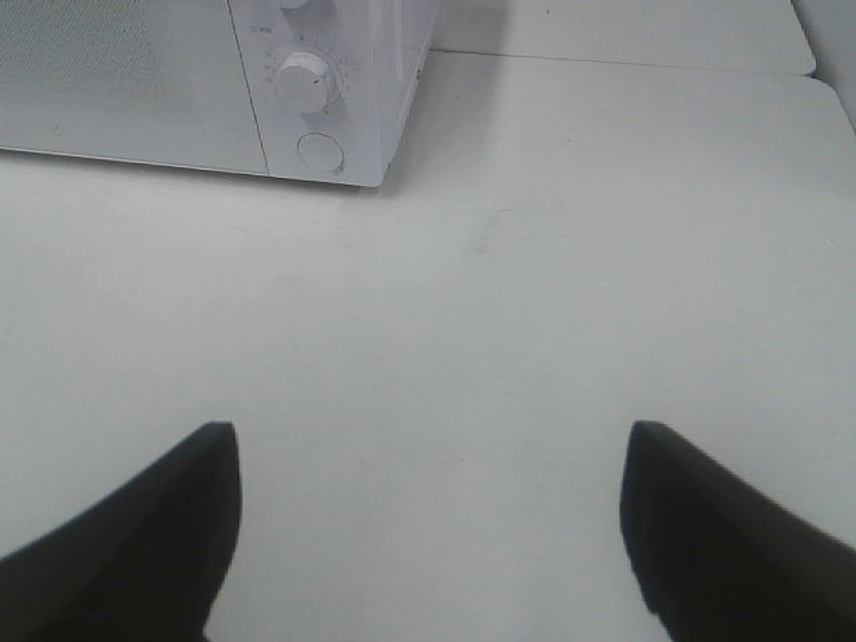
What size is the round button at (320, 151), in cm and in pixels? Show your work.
Real span ~ 3.6 cm
Endpoints: (297, 147), (343, 156)
Span in the image = sqrt((343 - 297)**2 + (156 - 147)**2) = 47 px
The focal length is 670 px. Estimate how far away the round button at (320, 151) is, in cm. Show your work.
Depth = focal length * real span / span in the image = 670 * 3.6 / 47 = 51.3 cm
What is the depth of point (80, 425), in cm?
40.2
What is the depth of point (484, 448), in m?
0.387
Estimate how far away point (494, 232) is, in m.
0.513
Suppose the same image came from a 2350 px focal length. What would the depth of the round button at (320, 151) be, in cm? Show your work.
Depth = focal length * real span / span in the image = 2350 * 3.6 / 47 = 180.0 cm
